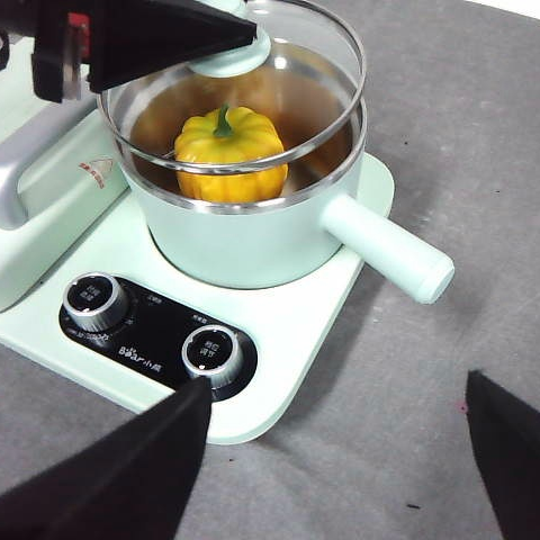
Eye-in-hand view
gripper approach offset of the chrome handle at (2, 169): 20.1cm
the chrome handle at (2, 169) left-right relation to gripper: left
